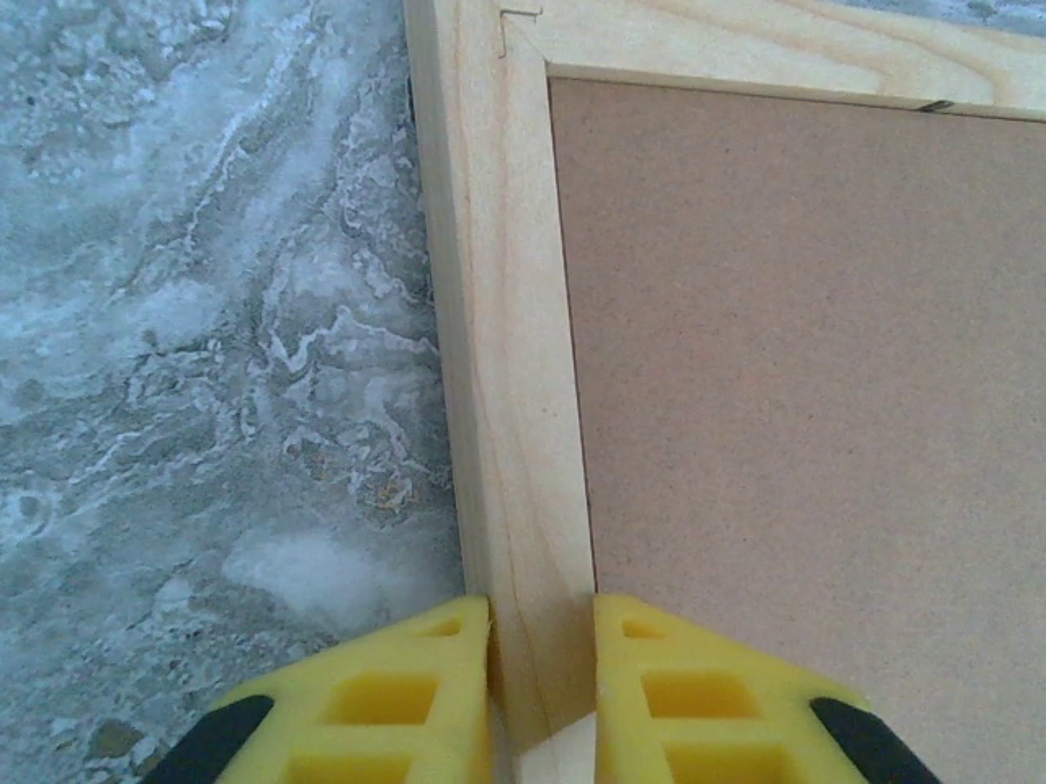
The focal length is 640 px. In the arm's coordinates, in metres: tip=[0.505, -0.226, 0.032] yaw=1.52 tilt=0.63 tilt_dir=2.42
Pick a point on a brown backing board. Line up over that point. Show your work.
Brown backing board: at (808, 281)
Going straight down, the gripper lands at: (540, 634)
Error right in the image ≈ 0.056 m
Error up in the image ≈ 0.057 m
Image right, in the arm's axes = (cos(yaw), sin(yaw)) = (cos(1.52), sin(1.52)) = (0.051, 0.999)
Image up, in the arm's axes = (-sin(yaw), cos(yaw)) = (-0.999, 0.051)
Move = error right × image right + error up × image up = 0.056 × (0.051, 0.999) + 0.057 × (-0.999, 0.051) = (-0.054, 0.059) m
New position = tip + move = (0.505, -0.226) + (-0.054, 0.059) = (0.451, -0.167) m
Length of the move = √((-0.054)² + 0.059²) = 0.080 m
Lined up before the move (within 0.02 m)? 0.080 ≥ 0.02, so no
